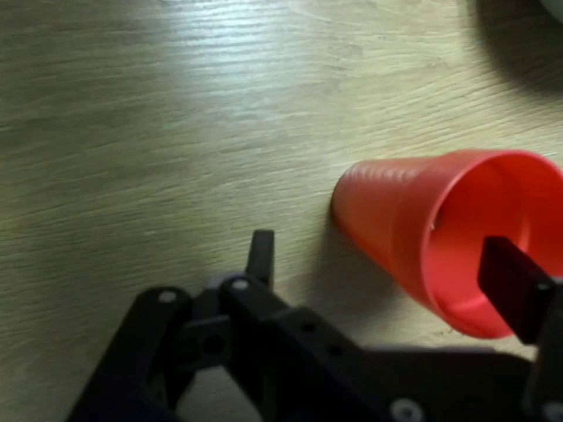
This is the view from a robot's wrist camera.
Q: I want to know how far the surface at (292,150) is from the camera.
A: Roughly 24.2 centimeters
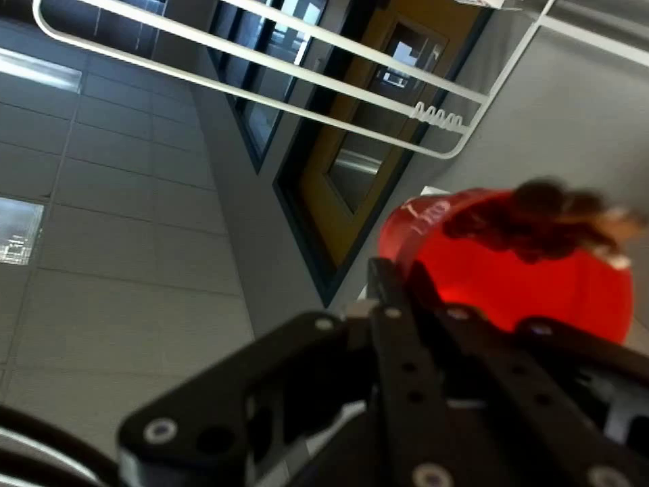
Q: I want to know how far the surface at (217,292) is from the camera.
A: Roughly 223.1 centimeters
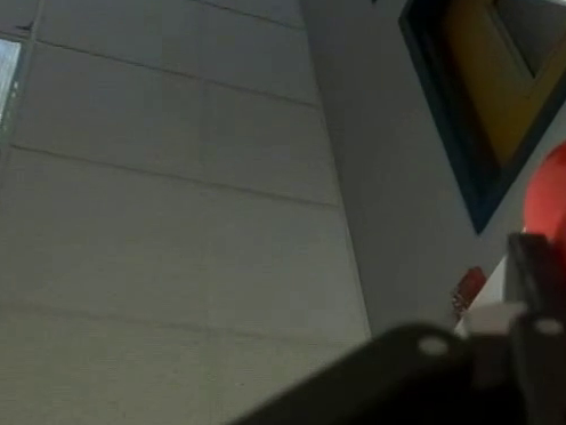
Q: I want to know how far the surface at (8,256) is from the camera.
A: Roughly 183.7 centimeters
